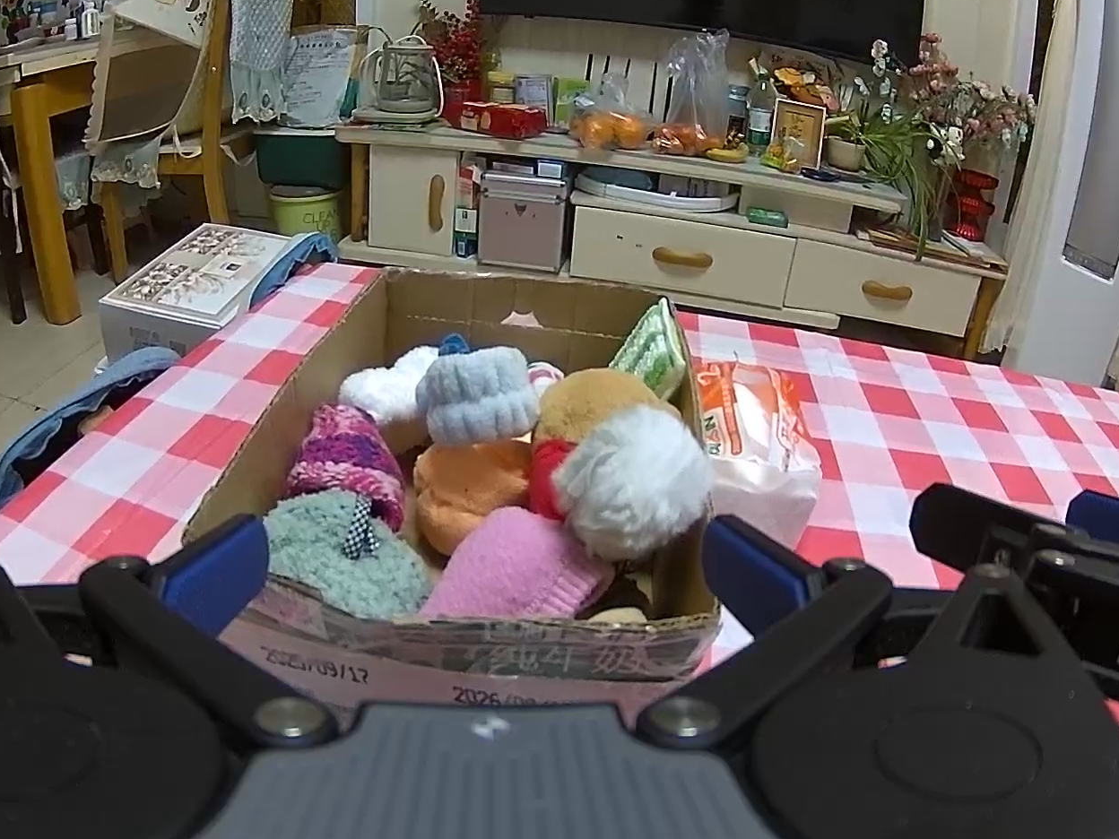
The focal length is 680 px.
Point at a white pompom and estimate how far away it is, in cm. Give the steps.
Pixel: (634, 486)
Edge pixels: (575, 532), (692, 437)
Size in pixels = √((692 − 575)² + (532 − 437)²) = 151 px
Physical size ≈ 6.2 cm
Distance = focal length × physical size / size in pixels = 680 × 6.2 / 151 = 27.9 cm
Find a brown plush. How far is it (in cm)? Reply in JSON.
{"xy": [464, 481], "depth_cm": 33.4}
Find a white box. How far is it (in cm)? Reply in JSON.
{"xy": [201, 283], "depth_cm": 70.0}
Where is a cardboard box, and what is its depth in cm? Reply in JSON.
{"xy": [345, 660], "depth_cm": 23.3}
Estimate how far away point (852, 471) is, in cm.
44.0
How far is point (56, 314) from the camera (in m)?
1.46
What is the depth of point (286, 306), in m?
0.64
